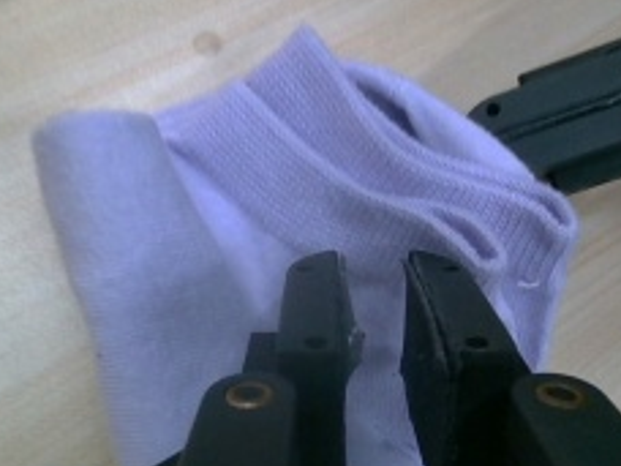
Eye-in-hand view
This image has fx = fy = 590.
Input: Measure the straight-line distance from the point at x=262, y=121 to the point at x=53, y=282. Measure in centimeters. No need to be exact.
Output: 5 cm
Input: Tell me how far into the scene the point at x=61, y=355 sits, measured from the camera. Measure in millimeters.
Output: 112 mm
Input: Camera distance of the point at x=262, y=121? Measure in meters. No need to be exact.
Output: 0.10 m
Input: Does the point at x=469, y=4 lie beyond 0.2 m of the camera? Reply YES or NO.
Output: NO
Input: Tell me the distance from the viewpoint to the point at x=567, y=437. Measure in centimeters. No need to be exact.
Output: 6 cm
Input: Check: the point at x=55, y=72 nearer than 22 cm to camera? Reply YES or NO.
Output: YES
